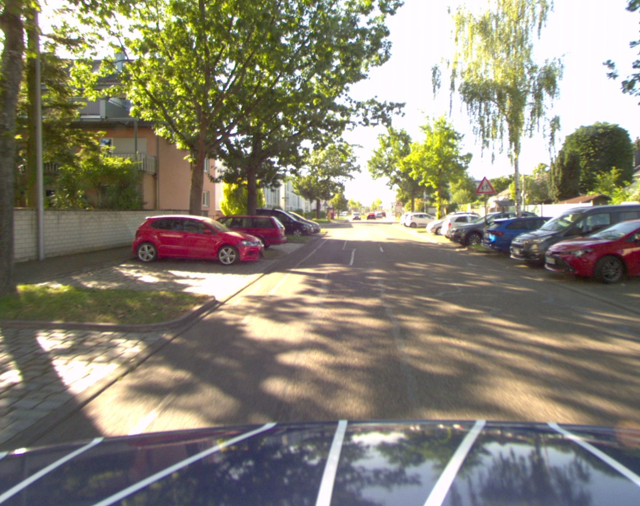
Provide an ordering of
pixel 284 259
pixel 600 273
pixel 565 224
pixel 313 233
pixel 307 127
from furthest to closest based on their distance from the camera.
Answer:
pixel 313 233
pixel 307 127
pixel 284 259
pixel 565 224
pixel 600 273

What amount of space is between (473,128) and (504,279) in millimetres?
6913

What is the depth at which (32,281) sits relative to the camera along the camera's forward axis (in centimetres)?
951

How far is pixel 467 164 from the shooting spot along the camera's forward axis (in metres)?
31.0

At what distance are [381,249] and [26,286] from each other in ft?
43.6

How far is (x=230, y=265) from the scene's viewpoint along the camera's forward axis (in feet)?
42.7

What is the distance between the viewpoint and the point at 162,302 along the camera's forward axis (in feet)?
25.6

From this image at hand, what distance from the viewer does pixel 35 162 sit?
1216 cm

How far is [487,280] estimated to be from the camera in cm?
1038

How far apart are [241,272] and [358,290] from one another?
4.16 m

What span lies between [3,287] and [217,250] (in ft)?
18.8

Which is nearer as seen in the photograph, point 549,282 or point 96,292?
point 96,292

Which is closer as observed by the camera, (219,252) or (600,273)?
(600,273)

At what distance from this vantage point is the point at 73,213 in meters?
13.3

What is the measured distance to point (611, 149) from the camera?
27910 mm

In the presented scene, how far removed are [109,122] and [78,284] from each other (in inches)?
635

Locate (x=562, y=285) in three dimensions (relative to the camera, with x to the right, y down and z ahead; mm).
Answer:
(5940, 784, 9675)

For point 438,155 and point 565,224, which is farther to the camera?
point 438,155

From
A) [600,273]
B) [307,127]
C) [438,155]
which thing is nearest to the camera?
[600,273]

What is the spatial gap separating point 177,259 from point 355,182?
54.6m

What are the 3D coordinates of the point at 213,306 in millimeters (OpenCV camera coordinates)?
(-1880, 938, 7559)

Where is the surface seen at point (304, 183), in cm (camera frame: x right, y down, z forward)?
(-203, -999, 5746)

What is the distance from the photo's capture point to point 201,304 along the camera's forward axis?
772 centimetres
